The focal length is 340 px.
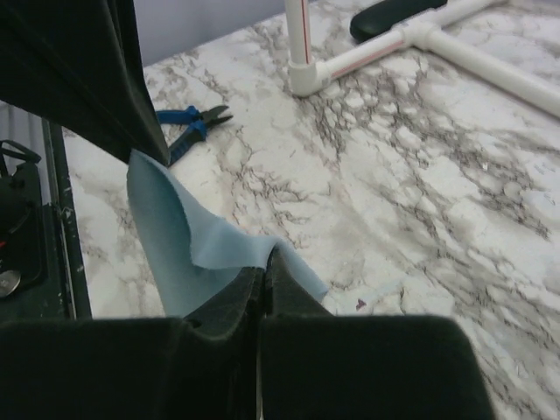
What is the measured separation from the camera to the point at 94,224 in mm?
372

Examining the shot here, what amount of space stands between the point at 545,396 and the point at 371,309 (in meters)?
0.12

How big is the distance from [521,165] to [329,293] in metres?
0.23

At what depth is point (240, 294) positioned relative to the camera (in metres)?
0.09

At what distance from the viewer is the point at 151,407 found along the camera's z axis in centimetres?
3.0

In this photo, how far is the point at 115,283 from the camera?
0.32 metres

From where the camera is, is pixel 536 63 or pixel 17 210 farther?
pixel 536 63

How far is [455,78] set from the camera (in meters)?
0.43

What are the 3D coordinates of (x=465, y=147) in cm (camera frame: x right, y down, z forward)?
(19.5, -6.9, 36.3)

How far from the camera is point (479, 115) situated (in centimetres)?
38.9

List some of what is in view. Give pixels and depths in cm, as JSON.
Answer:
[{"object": "cloth", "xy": [176, 231], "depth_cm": 12.6}]

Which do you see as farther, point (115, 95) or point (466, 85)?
point (466, 85)

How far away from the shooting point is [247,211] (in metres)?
0.35

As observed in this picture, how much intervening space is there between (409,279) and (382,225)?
5.7 centimetres

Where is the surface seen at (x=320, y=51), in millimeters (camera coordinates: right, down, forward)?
(58, -245, 518)

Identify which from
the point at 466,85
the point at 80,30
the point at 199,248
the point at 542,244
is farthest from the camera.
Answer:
the point at 466,85

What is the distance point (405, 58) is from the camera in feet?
1.56

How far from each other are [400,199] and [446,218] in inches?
1.79
